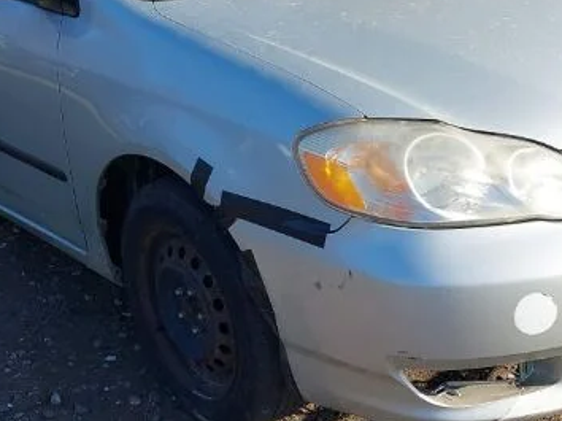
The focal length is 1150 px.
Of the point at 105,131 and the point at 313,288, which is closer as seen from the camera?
the point at 313,288

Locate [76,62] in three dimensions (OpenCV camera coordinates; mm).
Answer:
(-573, -415, 3201)

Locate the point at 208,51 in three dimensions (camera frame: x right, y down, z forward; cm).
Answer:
(-18, -40, 284)

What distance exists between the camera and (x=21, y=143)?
363 cm

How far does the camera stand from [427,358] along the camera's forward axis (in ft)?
8.16

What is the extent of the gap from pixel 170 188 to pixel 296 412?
740 mm

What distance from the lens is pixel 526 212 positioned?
2.46 m

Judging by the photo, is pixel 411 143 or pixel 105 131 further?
pixel 105 131

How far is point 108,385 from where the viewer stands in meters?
3.50

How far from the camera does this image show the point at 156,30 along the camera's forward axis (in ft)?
9.80

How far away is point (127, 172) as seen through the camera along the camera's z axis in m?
3.21

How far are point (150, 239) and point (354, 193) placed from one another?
0.82 metres

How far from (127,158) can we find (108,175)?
0.50 ft

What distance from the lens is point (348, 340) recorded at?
100 inches

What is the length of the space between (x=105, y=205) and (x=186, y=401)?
61 centimetres

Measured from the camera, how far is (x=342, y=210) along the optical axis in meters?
2.49

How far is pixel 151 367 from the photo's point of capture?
11.2 feet

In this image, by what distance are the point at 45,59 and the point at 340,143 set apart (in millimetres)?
1190

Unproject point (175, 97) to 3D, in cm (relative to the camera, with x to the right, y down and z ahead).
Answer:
(-27, -28, 287)

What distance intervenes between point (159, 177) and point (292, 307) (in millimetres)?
648
